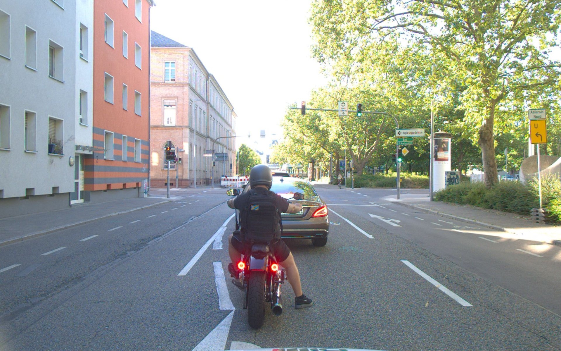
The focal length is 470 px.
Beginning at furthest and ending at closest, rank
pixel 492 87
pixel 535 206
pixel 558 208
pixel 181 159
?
pixel 181 159, pixel 492 87, pixel 535 206, pixel 558 208

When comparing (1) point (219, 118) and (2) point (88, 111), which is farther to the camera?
(1) point (219, 118)

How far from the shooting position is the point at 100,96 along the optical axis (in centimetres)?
2265

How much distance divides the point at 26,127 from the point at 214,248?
9.97 m

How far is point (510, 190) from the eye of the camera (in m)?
18.1

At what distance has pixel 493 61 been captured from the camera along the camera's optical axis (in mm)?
17796

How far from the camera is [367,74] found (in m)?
27.3

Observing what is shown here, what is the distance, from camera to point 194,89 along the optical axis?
50532mm

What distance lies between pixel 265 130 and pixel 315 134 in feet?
64.8

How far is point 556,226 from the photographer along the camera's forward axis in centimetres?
1390

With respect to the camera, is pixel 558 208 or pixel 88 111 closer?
pixel 558 208

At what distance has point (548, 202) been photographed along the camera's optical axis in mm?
15413

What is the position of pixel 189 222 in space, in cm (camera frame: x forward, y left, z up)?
(1545, 312, -155)

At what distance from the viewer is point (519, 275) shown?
7473 mm

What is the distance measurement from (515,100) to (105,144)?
20.5 meters

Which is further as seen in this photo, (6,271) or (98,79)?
(98,79)

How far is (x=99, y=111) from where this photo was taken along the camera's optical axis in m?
22.4

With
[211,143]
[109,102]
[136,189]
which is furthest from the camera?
[211,143]

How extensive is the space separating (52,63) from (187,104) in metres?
29.7

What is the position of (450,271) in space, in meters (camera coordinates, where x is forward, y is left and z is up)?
(7.66, -2.68, -1.53)

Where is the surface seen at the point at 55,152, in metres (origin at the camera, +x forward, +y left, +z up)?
(17.93, 8.75, 0.73)

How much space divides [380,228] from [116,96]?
55.4ft

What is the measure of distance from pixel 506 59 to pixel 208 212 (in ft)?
43.0
